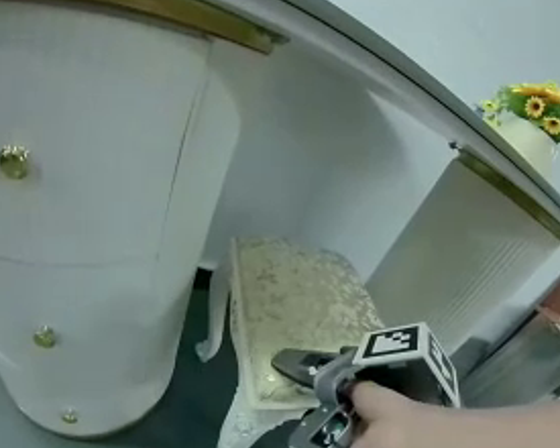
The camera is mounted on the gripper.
**Ranking the surface at (442, 161) and the surface at (510, 282) by distance from the camera, which comes out farther?
(A) the surface at (510, 282)
(B) the surface at (442, 161)**
B

**Estimate the camera's range to the surface at (102, 269).
(A) 31.4 cm
(B) 49.4 cm
(C) 78.0 cm**
A

**The surface at (269, 200) — depth?
(A) 221.1 cm
(B) 138.6 cm
(C) 86.9 cm
(D) 352.6 cm**
C

**What's the distance from my viewpoint to the surface at (235, 210)?
(A) 87.3 cm
(B) 309.5 cm
(C) 133.2 cm
(D) 203.0 cm**
A

**What's the camera's distance to the surface at (261, 328)?
(A) 166.4 cm
(B) 41.9 cm
(C) 83.5 cm
(D) 21.0 cm**
B

**Please tell me the depth of the surface at (473, 135) as seen from the camera.
(A) 5.5 cm
(B) 27.6 cm
(C) 16.1 cm
(D) 9.5 cm**
B

